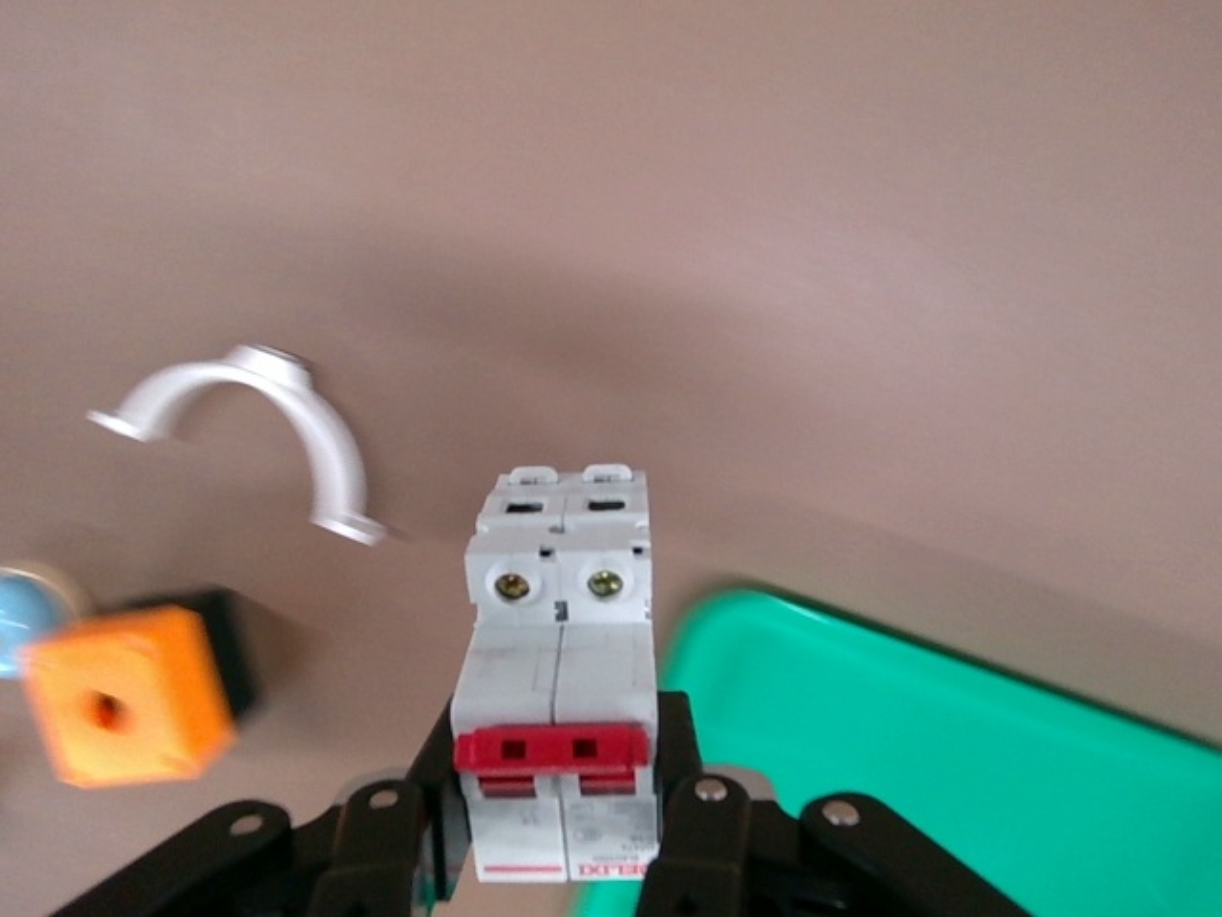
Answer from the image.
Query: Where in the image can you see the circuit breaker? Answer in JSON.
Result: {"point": [562, 726]}
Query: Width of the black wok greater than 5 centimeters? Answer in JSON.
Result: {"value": null}
